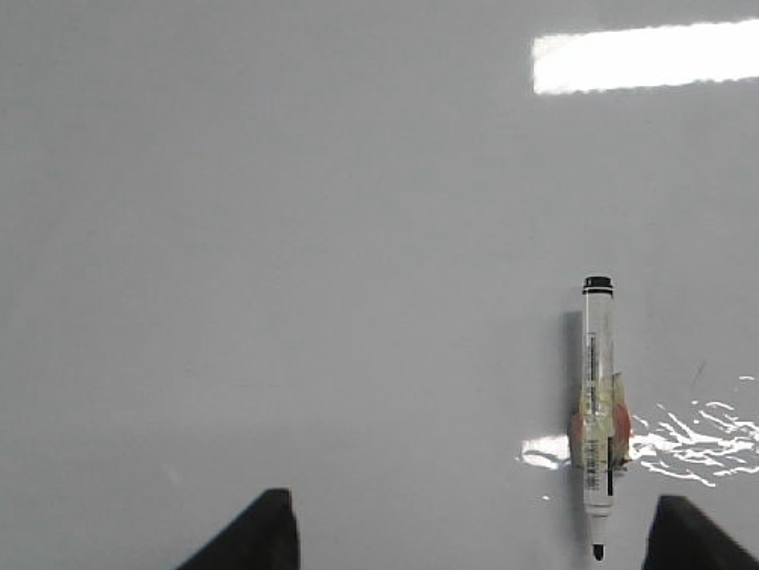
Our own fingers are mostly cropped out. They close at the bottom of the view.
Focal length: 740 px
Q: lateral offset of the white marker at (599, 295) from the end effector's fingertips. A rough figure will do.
For the white marker: 7 cm right.
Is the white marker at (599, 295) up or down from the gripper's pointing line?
It's down.
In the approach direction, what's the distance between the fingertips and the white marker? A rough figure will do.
25 cm ahead.
